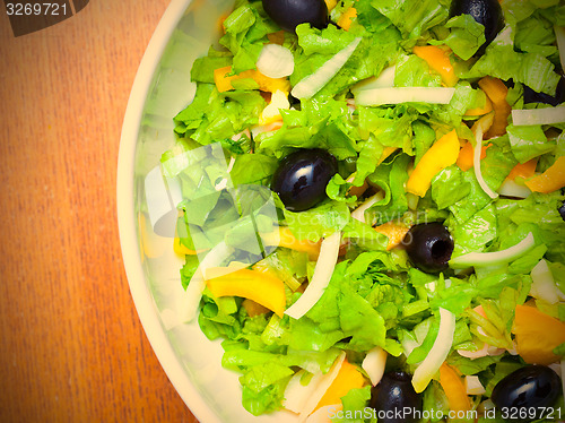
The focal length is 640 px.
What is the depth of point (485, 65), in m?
0.218
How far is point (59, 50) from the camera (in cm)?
26.3
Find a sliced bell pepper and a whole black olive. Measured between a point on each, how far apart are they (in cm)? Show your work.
Sliced bell pepper: at (251, 288), depth ≈ 21.7 cm
Whole black olive: at (304, 178), depth ≈ 20.8 cm
Difference in the image plane ≈ 4.1 cm
Depth difference = 21.7 - 20.8 = 0.9 cm
Total distance = sqrt(difference in the image plane^2 + depth difference^2) = sqrt(4.1^2 + 0.9^2) = 4.2 cm
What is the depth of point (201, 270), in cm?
21.9
